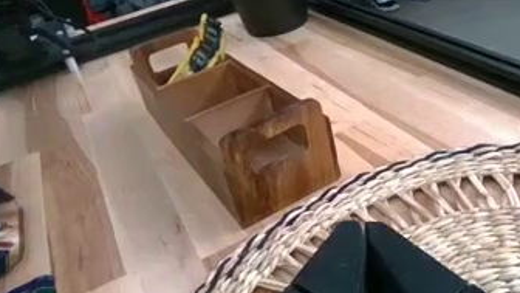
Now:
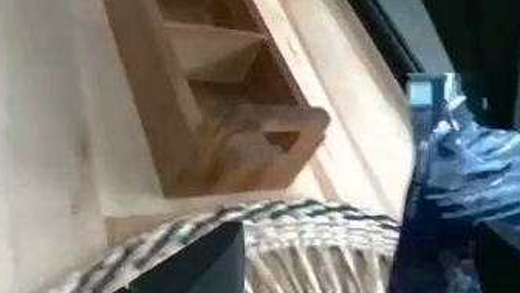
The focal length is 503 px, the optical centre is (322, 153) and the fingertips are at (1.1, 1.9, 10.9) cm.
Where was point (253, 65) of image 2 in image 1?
[273, 110]
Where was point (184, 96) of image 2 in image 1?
[216, 155]
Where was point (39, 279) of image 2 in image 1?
out of view
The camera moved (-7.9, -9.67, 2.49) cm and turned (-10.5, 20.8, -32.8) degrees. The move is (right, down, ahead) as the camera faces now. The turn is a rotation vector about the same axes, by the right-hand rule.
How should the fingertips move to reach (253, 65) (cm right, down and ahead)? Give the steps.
Same point in image 1: (273, 110)
Lens distortion: small
With the camera's turn undone = (273, 110) rotated by (10.5, -20.8, 32.8) degrees = (143, -69)
Shift in y = -69 − 65 = -134 px
Pixels from centre = -69 − 153 = -222 px
Depth = (focal length × move down − pixels from centre × move ahead) ÷ shift = (503 × (-9.67) − (-222) × 2.49) ÷ (-134) = (-4864.01 − (-552.78)) ÷ (-134) = -4311.23 ÷ (-134) = 32.2 cm
Right of the camera = (x − centre x) × depth ÷ focal length = (253 − 322) × 32.2 ÷ 503 = -4.4 cm
Down from the camera = (y − centre y) × depth ÷ focal length = (65 − 153) × 32.2 ÷ 503 = -5.6 cm
From the fingertips = (right, down, depth) − fingertips = (-4.4, -5.6, 32.2) − (1.1, 1.9, 10.9) = (-5.5, -7.5, 21.3) cm
Between the fingers? no
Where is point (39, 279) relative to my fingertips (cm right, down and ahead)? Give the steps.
Same point in image 1: out of view, so can't triangulate
Depth ≈ 20.5 cm
Right of the camera ≈ -11.7 cm
Down from the camera ≈ 5.2 cm
From the fingertips = (right, down, depth) − fingertips = (-11.7, 5.2, 20.5) − (1.1, 1.9, 10.9) = (-12.8, 3.3, 9.6) cm
Between the fingers? no
